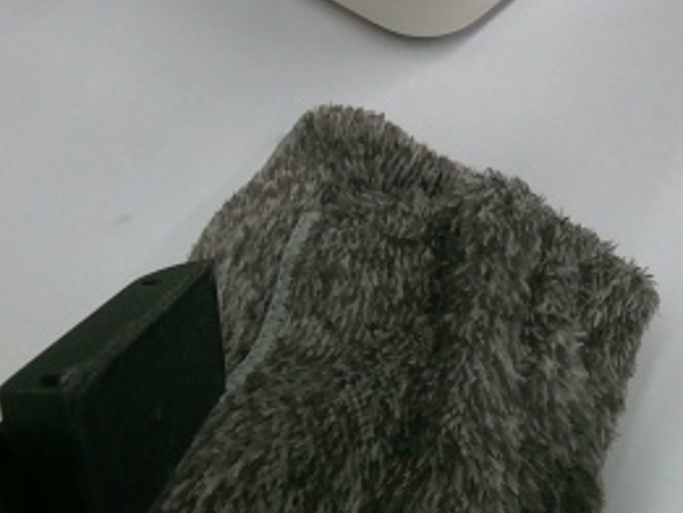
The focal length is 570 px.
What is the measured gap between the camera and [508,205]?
13.8cm

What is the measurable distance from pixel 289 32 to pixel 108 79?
75mm

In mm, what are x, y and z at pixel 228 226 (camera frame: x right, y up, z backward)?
(-33, 9, -178)

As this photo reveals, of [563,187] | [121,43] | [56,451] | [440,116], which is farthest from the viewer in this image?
[121,43]

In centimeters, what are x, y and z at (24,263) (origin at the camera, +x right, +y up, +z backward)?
(-10.4, -0.2, -20.5)

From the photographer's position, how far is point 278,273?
0.17 m

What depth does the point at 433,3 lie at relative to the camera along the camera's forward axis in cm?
21.0

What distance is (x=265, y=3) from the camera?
0.832 ft

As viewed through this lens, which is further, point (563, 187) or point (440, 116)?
point (440, 116)

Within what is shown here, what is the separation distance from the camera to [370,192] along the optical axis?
0.564 ft

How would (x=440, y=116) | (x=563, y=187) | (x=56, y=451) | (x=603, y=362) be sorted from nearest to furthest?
1. (x=56, y=451)
2. (x=603, y=362)
3. (x=563, y=187)
4. (x=440, y=116)

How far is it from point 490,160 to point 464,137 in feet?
0.05

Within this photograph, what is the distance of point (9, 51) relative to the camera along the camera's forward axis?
0.26 meters

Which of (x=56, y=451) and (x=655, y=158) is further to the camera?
(x=655, y=158)

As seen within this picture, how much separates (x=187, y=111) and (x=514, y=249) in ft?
0.49

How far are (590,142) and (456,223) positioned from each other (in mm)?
90

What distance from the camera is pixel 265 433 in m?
0.13

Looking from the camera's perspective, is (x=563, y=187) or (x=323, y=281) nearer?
(x=323, y=281)

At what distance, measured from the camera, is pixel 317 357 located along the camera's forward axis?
0.493ft

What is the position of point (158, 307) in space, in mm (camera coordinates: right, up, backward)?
(-25, -7, -83)

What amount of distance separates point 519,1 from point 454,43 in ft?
0.13

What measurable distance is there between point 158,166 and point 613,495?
18.6 centimetres

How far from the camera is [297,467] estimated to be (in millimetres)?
126
